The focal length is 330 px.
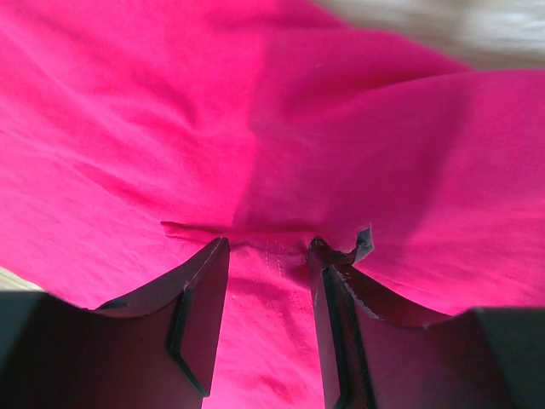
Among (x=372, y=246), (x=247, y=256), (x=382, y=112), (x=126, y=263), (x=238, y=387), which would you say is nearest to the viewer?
(x=382, y=112)

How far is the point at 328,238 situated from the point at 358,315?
0.08 metres

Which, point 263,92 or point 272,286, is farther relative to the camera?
point 272,286

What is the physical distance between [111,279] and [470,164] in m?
0.26

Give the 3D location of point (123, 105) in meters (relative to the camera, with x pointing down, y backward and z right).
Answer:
(-0.042, -0.140, -0.063)

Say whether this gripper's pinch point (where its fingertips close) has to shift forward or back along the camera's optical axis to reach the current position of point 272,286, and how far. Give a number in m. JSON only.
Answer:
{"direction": "forward", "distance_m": 0.034}

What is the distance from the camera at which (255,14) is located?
10.9 centimetres

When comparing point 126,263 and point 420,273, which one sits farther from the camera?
point 126,263

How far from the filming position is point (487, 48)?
0.313 ft

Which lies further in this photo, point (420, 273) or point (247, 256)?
point (247, 256)

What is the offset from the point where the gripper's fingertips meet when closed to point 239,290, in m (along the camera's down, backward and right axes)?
(0.033, -0.047, -0.017)

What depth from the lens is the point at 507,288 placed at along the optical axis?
0.421ft

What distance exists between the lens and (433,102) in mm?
100

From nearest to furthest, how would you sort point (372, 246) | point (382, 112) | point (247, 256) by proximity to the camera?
point (382, 112)
point (372, 246)
point (247, 256)

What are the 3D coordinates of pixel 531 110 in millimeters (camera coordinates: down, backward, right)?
(-26, -93, 73)

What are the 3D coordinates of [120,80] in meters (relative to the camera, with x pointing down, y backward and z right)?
(-0.051, -0.136, -0.063)

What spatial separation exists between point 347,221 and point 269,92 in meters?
0.06

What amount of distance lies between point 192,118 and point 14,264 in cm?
29.7

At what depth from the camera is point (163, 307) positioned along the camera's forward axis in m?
0.07

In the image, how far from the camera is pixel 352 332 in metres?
0.07

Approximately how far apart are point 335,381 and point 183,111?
109 mm

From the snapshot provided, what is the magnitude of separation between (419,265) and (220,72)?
0.11 metres

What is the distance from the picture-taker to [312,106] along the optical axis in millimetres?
115

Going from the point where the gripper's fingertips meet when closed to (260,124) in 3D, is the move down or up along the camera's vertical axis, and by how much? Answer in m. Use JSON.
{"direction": "up", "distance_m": 0.048}

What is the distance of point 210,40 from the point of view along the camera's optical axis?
0.384ft

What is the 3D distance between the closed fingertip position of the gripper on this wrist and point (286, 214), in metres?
0.02

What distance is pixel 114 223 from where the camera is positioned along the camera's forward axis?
214 millimetres
